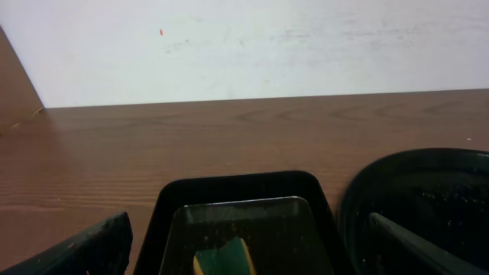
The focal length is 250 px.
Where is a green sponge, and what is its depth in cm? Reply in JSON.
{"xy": [225, 260], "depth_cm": 22.1}
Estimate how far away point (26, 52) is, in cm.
56.4
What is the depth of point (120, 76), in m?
0.587
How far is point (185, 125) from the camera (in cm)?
51.6
